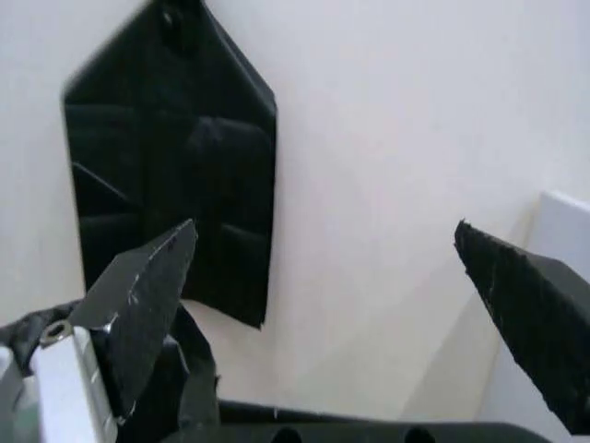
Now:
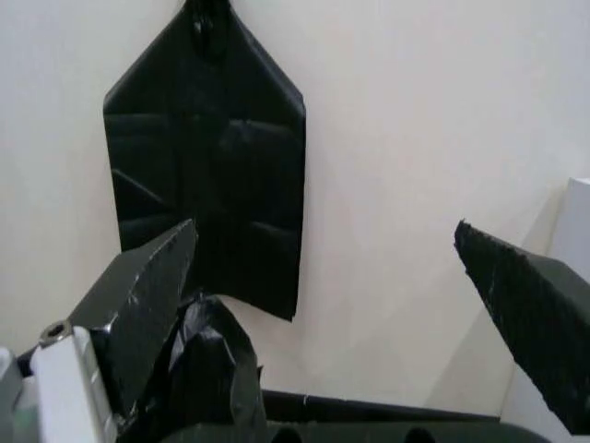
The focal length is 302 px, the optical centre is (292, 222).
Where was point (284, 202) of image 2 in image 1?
[254, 204]
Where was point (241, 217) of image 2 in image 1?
[209, 218]
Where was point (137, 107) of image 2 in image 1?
[101, 98]
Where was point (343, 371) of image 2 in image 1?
[315, 383]
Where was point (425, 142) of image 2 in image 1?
[399, 149]
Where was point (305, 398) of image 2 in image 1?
[276, 411]
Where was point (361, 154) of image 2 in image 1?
[335, 158]
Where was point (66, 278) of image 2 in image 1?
[23, 277]
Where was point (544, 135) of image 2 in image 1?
[516, 147]
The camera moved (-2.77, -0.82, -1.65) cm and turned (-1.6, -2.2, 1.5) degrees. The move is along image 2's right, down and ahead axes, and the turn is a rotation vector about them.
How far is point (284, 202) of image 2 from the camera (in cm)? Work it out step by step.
In image 1: (254, 204)
Lens distortion: small
With the camera's turn undone = (254, 204) rotated by (1.6, 2.2, -1.5) degrees = (265, 196)
Parallax in x = 265 - 284 = -19 px
Pixels from centre = 265 - 292 = -27 px
Depth = (focal length * move right - pixels from centre * move ahead) / parallax = (302 * (-2.77) - (-27) * (-1.65)) / (-19) = (-836.54 - 44.55) / (-19) = -881.09 / (-19) = 46.4 cm
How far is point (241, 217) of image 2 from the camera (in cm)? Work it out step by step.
In image 1: (209, 218)
Lens distortion: small
With the camera's turn undone = (209, 218) rotated by (1.6, 2.2, -1.5) degrees = (221, 212)
Parallax in x = 221 - 241 = -20 px
Pixels from centre = 221 - 292 = -71 px
Depth = (focal length * move right - pixels from centre * move ahead) / parallax = (302 * (-2.77) - (-71) * (-1.65)) / (-20) = (-836.54 - 117.15) / (-20) = -953.69 / (-20) = 47.7 cm
